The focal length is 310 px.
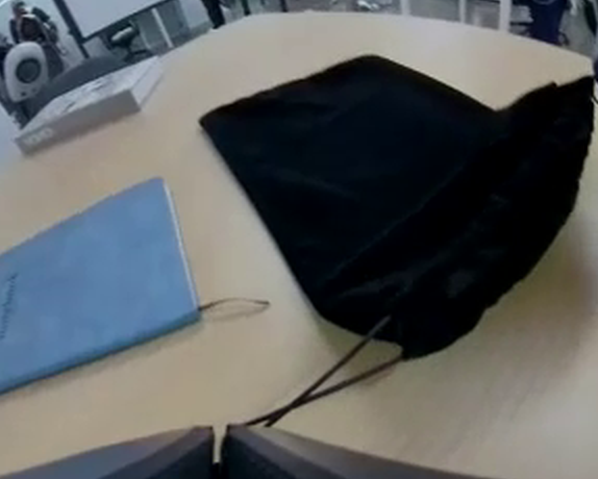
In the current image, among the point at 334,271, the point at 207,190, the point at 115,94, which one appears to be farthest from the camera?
the point at 115,94

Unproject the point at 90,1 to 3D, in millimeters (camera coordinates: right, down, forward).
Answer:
(-807, -1075, 1001)

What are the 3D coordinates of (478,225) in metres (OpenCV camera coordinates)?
(0.110, -0.010, 0.192)

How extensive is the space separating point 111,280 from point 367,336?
165 mm

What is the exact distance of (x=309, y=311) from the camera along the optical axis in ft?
0.56

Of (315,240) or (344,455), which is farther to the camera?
(315,240)

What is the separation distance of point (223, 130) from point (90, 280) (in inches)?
7.87

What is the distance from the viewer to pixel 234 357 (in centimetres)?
15.5

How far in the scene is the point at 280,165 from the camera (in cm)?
25.5

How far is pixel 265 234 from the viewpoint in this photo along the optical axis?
21.3 cm

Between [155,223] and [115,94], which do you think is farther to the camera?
[115,94]

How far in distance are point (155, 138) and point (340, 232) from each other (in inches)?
10.64

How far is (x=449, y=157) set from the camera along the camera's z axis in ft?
0.78

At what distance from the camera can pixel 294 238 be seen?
0.20 metres

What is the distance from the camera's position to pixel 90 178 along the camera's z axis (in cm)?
31.1

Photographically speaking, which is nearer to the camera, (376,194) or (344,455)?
(344,455)

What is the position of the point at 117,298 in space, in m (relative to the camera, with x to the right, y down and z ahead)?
(-0.115, 0.037, 0.175)

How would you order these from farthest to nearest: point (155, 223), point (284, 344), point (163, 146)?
point (163, 146) > point (155, 223) > point (284, 344)

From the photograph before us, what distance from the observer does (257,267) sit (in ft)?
0.64

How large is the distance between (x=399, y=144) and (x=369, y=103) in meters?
0.08

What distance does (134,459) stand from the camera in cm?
6.3

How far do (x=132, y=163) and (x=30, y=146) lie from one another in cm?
32.8

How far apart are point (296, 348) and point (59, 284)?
0.590 ft
